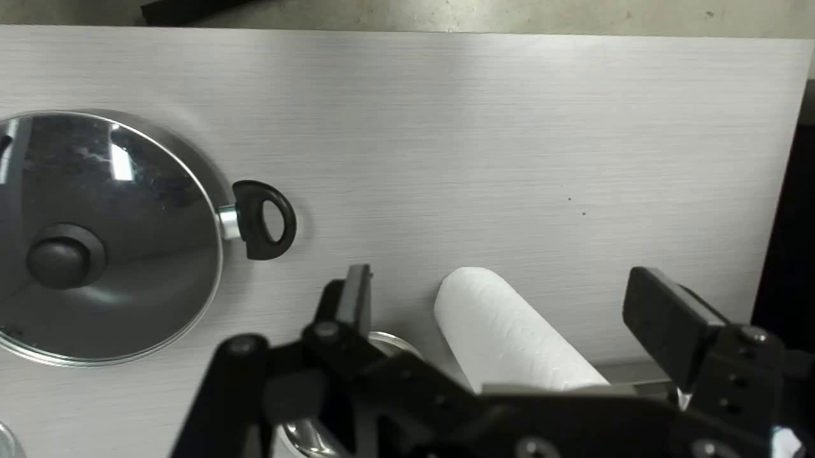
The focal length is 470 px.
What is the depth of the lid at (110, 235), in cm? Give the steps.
Real size ≈ 23.5 cm
Edges: (110, 119), (110, 362)
Size in pixels = 362 - 119 = 243 px
Depth = focal length · real size / size in pixels = 470 · 23.5 / 243 = 45.5 cm
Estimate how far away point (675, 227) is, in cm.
65.5
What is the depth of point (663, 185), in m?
0.63
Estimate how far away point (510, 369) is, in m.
0.42
